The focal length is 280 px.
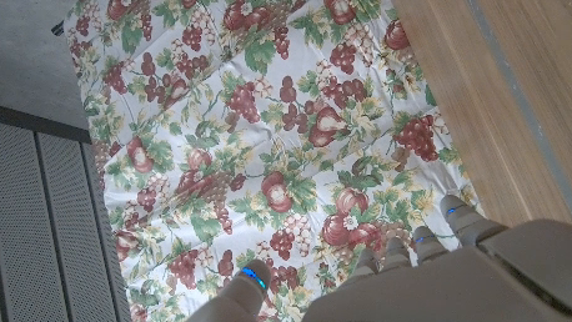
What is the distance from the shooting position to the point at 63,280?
127.0 centimetres

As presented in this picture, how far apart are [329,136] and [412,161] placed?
18.7cm

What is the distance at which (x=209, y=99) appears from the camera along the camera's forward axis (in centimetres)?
73.8

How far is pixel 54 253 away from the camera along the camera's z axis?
4.234 ft

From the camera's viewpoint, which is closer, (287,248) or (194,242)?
(287,248)

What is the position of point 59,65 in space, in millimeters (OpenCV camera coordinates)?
(-922, -348, 1319)

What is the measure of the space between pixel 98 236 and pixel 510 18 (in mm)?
1764

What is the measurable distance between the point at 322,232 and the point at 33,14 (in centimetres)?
121.9

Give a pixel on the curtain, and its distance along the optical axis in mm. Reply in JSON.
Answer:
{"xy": [280, 147], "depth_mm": 664}

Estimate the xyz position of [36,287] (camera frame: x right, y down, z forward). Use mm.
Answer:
(-986, 475, 1181)

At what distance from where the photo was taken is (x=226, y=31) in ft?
2.545

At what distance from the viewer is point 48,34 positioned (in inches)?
46.69

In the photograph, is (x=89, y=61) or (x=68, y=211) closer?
(x=89, y=61)

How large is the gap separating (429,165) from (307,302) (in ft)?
1.164

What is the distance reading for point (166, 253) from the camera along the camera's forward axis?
0.713 m

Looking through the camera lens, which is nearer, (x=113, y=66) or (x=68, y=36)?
(x=113, y=66)

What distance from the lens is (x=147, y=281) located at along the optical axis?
2.341 feet

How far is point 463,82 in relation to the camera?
0.381 metres
